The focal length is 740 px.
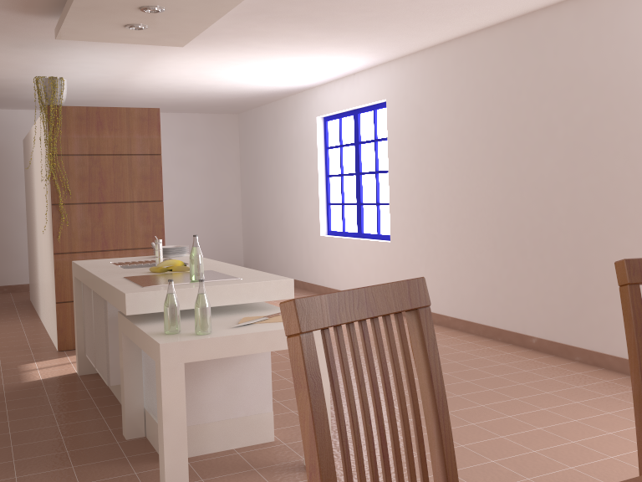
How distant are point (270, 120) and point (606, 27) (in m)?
6.22

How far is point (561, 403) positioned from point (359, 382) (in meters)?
3.23

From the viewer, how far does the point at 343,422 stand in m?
1.21

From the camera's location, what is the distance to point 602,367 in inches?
193

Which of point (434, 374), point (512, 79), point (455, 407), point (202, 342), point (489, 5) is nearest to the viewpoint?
point (434, 374)

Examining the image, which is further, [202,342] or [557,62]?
[557,62]

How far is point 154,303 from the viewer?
11.4 ft

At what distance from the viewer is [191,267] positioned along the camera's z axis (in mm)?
3755

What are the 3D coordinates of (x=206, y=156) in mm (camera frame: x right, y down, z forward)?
(-1758, -1291, 11435)

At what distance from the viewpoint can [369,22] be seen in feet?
18.1

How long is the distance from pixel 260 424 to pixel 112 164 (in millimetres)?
3347

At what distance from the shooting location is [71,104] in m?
9.89

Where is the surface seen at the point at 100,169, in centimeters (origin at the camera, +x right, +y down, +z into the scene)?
(-183, -60, 626)

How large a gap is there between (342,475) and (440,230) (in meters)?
3.65

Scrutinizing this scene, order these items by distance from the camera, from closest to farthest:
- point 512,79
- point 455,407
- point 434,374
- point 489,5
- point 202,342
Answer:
point 434,374 → point 202,342 → point 455,407 → point 489,5 → point 512,79

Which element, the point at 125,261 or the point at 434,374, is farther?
the point at 125,261

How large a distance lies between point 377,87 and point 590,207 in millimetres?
3164

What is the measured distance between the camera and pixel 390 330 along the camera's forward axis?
1.33 m

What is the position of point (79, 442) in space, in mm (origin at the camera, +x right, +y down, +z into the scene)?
(-1221, 1019, 3870)

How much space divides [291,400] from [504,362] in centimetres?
162

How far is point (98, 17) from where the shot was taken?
4654mm

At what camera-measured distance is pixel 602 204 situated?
481cm
